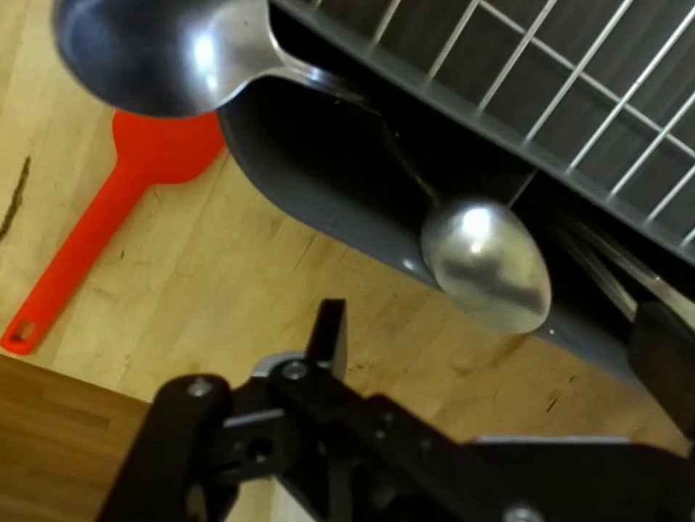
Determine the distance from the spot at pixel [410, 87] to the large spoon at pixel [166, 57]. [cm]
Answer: Approx. 6.6 centimetres.
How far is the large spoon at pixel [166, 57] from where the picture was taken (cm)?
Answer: Approx. 11.9 centimetres.
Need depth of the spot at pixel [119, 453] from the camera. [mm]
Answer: Approx. 1785 millimetres.
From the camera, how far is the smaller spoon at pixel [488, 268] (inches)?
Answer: Approx. 6.5 inches.
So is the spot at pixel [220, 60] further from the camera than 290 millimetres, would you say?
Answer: No.
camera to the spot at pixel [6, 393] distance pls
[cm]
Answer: Approx. 164.1 centimetres.
